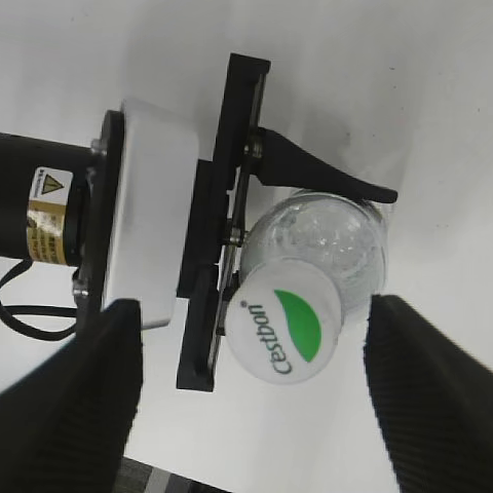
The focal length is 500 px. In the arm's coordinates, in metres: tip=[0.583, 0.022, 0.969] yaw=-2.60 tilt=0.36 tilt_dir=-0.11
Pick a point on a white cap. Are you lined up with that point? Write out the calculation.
White cap: at (283, 313)
Spot straight below the gripper: (263, 323)
Offset right in the image ~ 0.006 m
Offset up in the image ~ 0.004 m
Image right, in the arm's axes = (cos(yaw), sin(yaw)) = (cos(-2.60), sin(-2.60)) = (-0.857, -0.516)
Image up, in the arm's axes = (-sin(yaw), cos(yaw)) = (0.516, -0.857)
Move = offset right * image right + offset up * image up = 0.006 * (-0.857, -0.516) + 0.004 * (0.516, -0.857) = (-0.003, -0.007) m
Goal = tip + move = (0.583, 0.022) + (-0.003, -0.007) = (0.580, 0.015) m
Distance to move = sqrt((-0.003)**2 + (-0.007)**2) = 0.008 m
Lined up (within 0.02 m)? 0.008 < 0.02, so yes
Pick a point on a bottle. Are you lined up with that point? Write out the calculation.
Bottle: at (311, 287)
Spot straight below the gripper: (263, 323)
Offset right in the image ~ 0.012 m
Offset up in the image ~ 0.009 m
Image right, in the arm's axes = (cos(yaw), sin(yaw)) = (cos(-2.60), sin(-2.60)) = (-0.857, -0.516)
Image up, in the arm's axes = (-sin(yaw), cos(yaw)) = (0.516, -0.857)
Move = offset right * image right + offset up * image up = 0.012 * (-0.857, -0.516) + 0.009 * (0.516, -0.857) = (-0.006, -0.014) m
Goal = tip + move = (0.583, 0.022) + (-0.006, -0.014) = (0.577, 0.008) m
Distance to move = sqrt((-0.006)**2 + (-0.014)**2) = 0.015 m
Lined up (within 0.02 m)? 0.015 < 0.02, so yes
